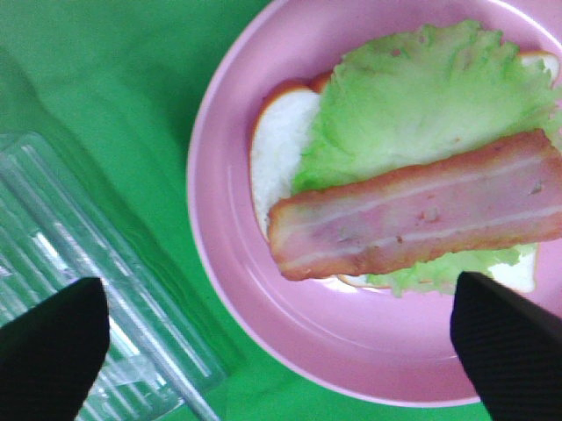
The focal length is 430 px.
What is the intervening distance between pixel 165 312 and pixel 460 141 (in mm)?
177

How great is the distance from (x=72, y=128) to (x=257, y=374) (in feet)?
0.55

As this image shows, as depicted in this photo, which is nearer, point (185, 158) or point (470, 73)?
point (470, 73)

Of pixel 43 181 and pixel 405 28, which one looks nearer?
pixel 405 28

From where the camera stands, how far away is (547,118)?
0.18m

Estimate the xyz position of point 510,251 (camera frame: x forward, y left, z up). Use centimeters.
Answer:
(19.5, -10.3, -2.7)

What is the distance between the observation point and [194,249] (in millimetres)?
233

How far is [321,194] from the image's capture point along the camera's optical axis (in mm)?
191

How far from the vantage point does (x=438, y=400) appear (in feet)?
0.70

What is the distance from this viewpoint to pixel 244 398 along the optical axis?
0.836 ft

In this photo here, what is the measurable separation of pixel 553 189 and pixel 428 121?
0.186ft

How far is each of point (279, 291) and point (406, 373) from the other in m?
0.08

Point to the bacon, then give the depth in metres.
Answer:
[421,215], 0.186 metres

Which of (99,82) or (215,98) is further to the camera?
(99,82)

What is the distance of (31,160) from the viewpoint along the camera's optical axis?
227 mm

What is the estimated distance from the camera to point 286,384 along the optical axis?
251 mm

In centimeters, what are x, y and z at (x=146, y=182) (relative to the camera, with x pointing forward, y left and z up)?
(22.5, 6.9, 0.4)

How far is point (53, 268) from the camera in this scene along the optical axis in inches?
9.56
